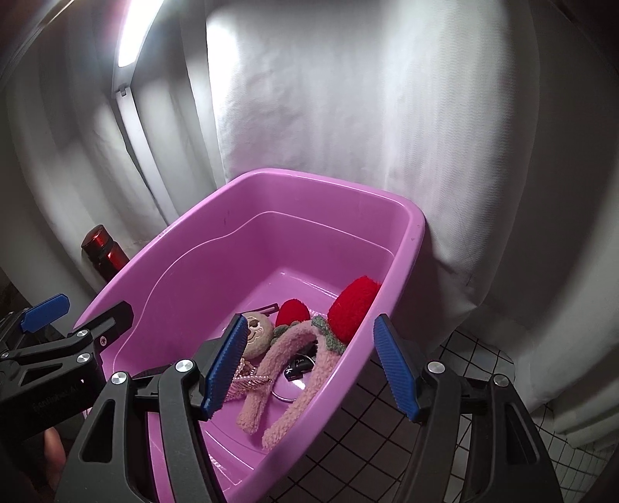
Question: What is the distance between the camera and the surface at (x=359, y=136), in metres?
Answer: It's roughly 0.254 metres from the lens.

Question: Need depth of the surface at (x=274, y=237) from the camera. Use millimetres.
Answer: 370 millimetres from the camera.

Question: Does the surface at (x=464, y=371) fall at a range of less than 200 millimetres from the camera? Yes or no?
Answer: no

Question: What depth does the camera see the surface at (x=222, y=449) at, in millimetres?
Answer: Depth: 222 millimetres.

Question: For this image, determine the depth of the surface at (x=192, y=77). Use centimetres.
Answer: Roughly 25.8 centimetres.

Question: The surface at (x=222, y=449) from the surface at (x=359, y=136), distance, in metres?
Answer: About 0.432 metres, straight-line.

